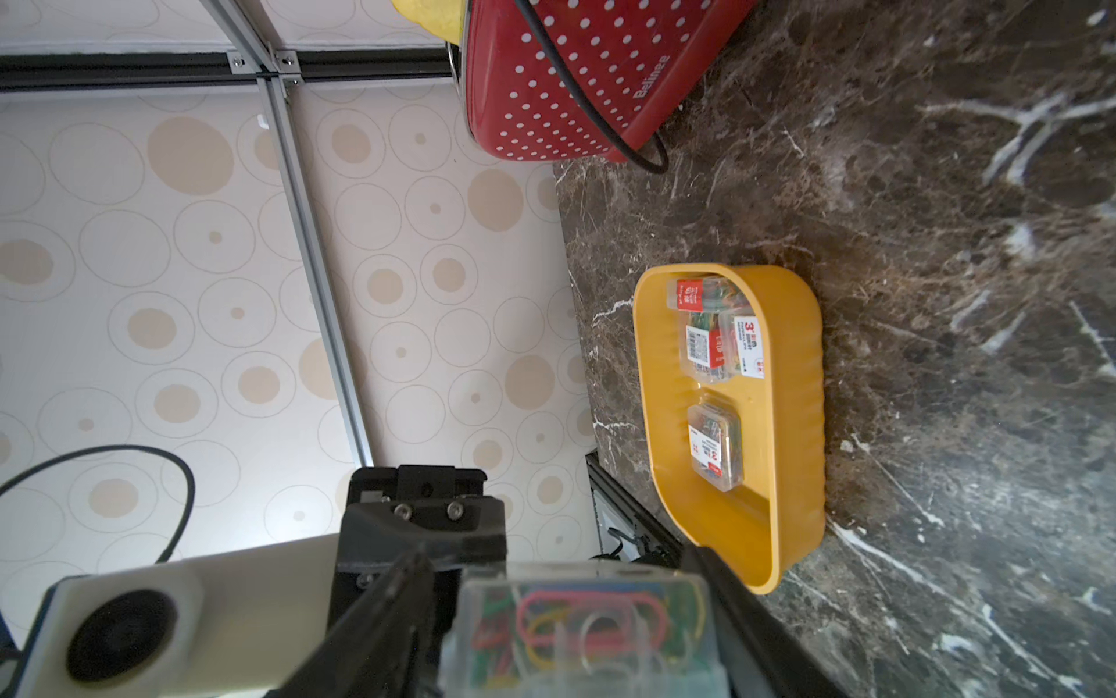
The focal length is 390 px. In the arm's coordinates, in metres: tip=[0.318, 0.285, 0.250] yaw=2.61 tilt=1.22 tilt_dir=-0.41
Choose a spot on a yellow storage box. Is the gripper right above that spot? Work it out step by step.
Yellow storage box: pixel (753, 539)
Going straight down, the gripper lands at: (1095, 365)
Error right in the image ≈ -0.084 m
Error up in the image ≈ -0.228 m
Image right, in the arm's axes = (cos(yaw), sin(yaw)) = (cos(2.61), sin(2.61)) = (-0.862, 0.507)
Image up, in the arm's axes = (-sin(yaw), cos(yaw)) = (-0.507, -0.862)
Move = error right * image right + error up * image up = -0.084 * (-0.862, 0.507) + (-0.228) * (-0.507, -0.862) = (0.188, 0.154) m
New position = tip + move = (0.318, 0.285) + (0.188, 0.154) = (0.506, 0.439) m
Length of the move = sqrt(0.188^2 + 0.154^2) = 0.243 m
Lined up (within 0.02 m)? 0.243 >= 0.02, so no
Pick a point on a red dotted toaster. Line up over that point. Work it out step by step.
Red dotted toaster: pixel (637, 49)
Going straight down, the gripper lands at: (1095, 365)
Error right in the image ≈ -0.254 m
Error up in the image ≈ 0.110 m
Image right, in the arm's axes = (cos(yaw), sin(yaw)) = (cos(2.61), sin(2.61)) = (-0.862, 0.507)
Image up, in the arm's axes = (-sin(yaw), cos(yaw)) = (-0.507, -0.862)
Move = error right * image right + error up * image up = -0.254 * (-0.862, 0.507) + 0.110 * (-0.507, -0.862) = (0.163, -0.224) m
New position = tip + move = (0.318, 0.285) + (0.163, -0.224) = (0.481, 0.061) m
Length of the move = sqrt(0.163^2 + (-0.224)^2) = 0.277 m
Already lined up (within 0.02 m)? 0.277 >= 0.02, so no
